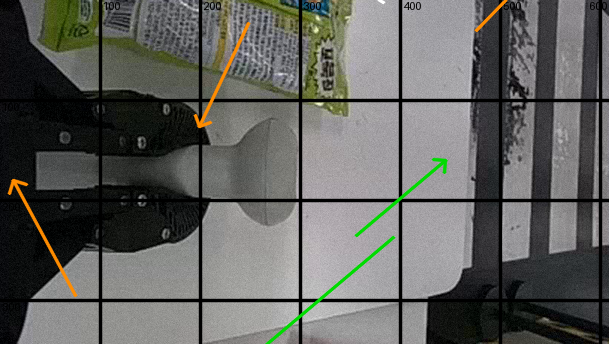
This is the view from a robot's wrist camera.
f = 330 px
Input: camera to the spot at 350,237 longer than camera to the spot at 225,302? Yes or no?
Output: Yes.
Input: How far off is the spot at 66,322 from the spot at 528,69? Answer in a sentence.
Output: A string stretched from the spot at 528,69 to the spot at 66,322 would measure 275.5cm.
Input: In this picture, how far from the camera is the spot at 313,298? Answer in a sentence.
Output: From the look of it, the spot at 313,298 is 32.9cm from the camera.
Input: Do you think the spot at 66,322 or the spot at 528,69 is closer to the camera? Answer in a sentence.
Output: Measured from the camera, the closer of the spot at 66,322 and the spot at 528,69 is the spot at 66,322.
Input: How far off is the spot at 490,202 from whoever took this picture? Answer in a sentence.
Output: The z-distance from the camera to the spot at 490,202 is 194.4cm.
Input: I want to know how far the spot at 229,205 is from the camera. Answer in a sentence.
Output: In camera coordinates, the spot at 229,205 has a depth of 28.0cm.
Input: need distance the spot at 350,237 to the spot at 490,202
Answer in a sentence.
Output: The real-world distance between the spot at 350,237 and the spot at 490,202 is approximately 191.9cm.
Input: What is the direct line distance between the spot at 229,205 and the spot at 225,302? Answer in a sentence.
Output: The segment joining the spot at 229,205 and the spot at 225,302 has a length of 8.4cm.
